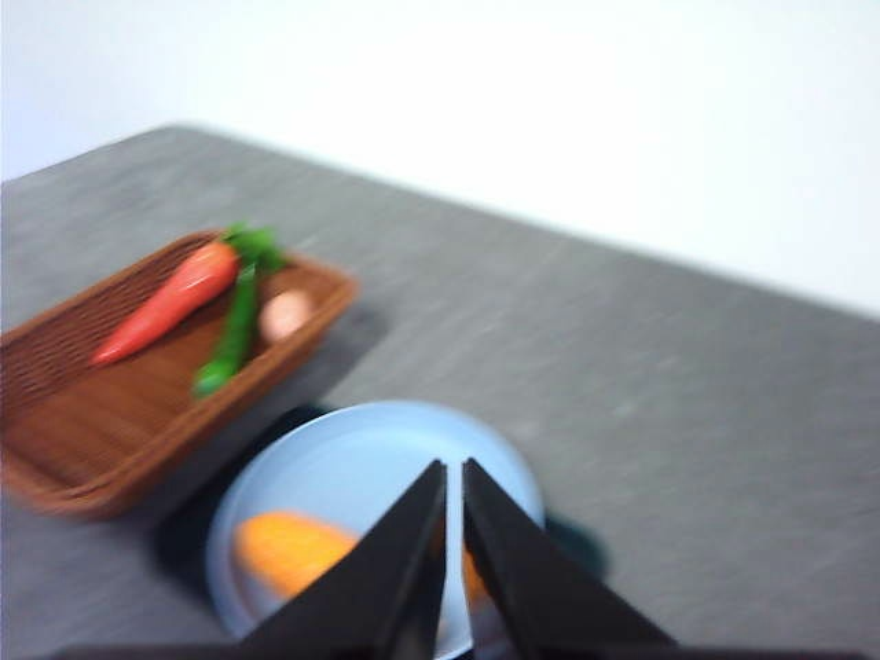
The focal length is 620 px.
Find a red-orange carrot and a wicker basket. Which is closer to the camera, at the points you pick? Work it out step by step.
Red-orange carrot: at (209, 268), depth ≈ 57.0 cm
Wicker basket: at (92, 436), depth ≈ 46.5 cm
Comparison: 46.5 < 57.0
Closer: wicker basket
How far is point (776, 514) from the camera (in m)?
0.456
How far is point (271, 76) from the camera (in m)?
0.894
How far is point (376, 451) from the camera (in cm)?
47.0
